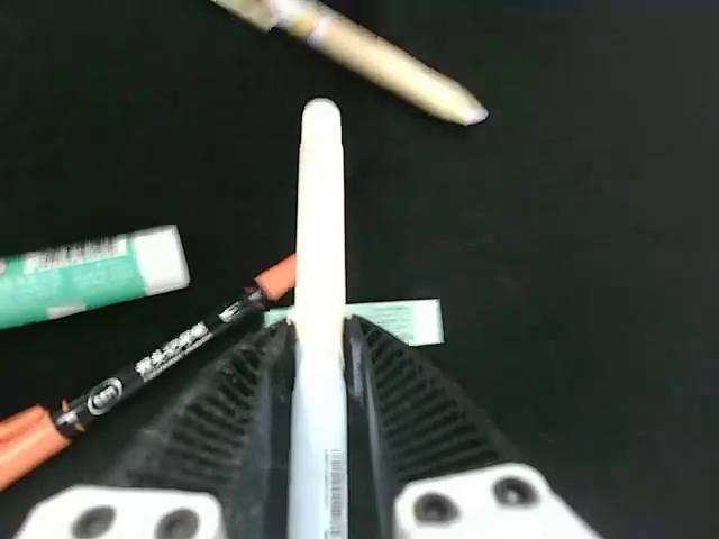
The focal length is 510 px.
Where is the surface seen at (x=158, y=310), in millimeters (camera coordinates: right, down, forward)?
(-70, 14, 171)

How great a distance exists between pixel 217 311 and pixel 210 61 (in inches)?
3.62

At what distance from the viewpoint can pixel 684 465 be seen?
0.216m

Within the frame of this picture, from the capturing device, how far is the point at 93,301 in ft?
0.521

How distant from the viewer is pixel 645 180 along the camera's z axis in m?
0.226

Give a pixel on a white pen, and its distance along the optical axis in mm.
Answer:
(321,202), 148 mm

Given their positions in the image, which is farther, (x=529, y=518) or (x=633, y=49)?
(x=633, y=49)

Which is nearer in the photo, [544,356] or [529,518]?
[529,518]

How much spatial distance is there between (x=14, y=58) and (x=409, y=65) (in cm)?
13.8

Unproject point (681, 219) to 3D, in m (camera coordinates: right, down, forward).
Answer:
(0.141, -0.023, 0.229)

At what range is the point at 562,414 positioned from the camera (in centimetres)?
20.3

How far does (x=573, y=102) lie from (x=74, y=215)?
7.92 inches

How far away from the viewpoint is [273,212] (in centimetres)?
18.5

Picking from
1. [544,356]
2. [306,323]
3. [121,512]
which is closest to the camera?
[121,512]

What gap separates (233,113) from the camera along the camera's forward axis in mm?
186

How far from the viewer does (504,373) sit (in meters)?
0.200

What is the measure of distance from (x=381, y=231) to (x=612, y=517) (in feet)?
0.487

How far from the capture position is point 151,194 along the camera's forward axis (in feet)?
0.577
